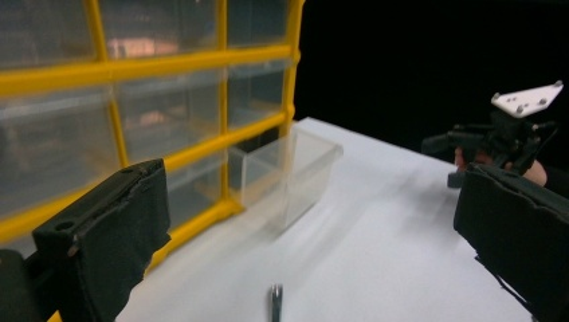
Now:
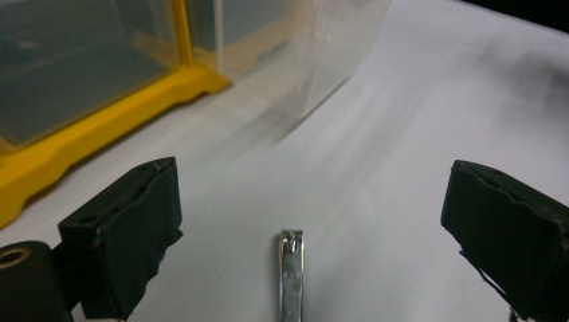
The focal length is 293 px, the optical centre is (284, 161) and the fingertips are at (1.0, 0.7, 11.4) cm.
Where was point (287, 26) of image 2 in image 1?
[280, 173]
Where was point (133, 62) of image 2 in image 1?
[195, 200]
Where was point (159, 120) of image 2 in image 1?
[207, 229]
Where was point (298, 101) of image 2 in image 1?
[282, 218]
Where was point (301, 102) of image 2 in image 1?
[283, 219]
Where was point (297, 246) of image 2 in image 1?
[279, 293]
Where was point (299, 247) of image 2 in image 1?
[280, 294]
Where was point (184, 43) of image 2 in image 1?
[224, 186]
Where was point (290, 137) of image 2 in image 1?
[278, 240]
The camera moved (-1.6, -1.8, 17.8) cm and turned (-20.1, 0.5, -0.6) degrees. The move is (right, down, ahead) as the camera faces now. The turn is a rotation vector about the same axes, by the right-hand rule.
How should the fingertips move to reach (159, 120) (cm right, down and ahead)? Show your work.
Match in image 1: (207, 229)
Lens distortion: small
Without the rotation = (207, 229) rotated by (20.1, -0.5, 0.6) degrees = (205, 124)
Shift in x = 205 - 159 = 46 px
Pixels from centre = 205 - 284 = -79 px
Depth = (focal length · move right - pixels from centre · move ahead) / shift = (293 · (-1.6) - (-79) · 17.8) / 46 = (-468.8 - (-1406.2)) / 46 = 937.4 / 46 = 20.4 cm
Right of the camera = (x - centre x) · depth / focal length = (159 - 284) · 20.4 / 293 = -8.7 cm
Down from the camera = (y - centre y) · depth / focal length = (120 - 161) · 20.4 / 293 = -2.9 cm
Offset = (right, down, depth) - fingertips = (-8.7, -2.9, 20.4) - (1.0, 0.7, 11.4) = (-9.7, -3.6, 9.0) cm
Between the fingers? no
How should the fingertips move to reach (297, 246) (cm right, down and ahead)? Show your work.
Match in image 1: (279, 293)
Lens distortion: small
Without the rotation = (279, 293) rotated by (20.1, -0.5, 0.6) degrees = (276, 182)
Shift in y = 182 - 246 = -64 px
Pixels from centre = 182 - 161 = 21 px
Depth = (focal length · move down - pixels from centre · move ahead) / shift = (293 · (-1.8) - 21 · 17.8) / (-64) = (-527.4 - 373.8) / (-64) = -901.2 / (-64) = 14.1 cm
Right of the camera = (x - centre x) · depth / focal length = (297 - 284) · 14.1 / 293 = 0.6 cm
Down from the camera = (y - centre y) · depth / focal length = (246 - 161) · 14.1 / 293 = 4.1 cm
Offset = (right, down, depth) - fingertips = (0.6, 4.1, 14.1) - (1.0, 0.7, 11.4) = (-0.4, 3.4, 2.7) cm
Between the fingers? no
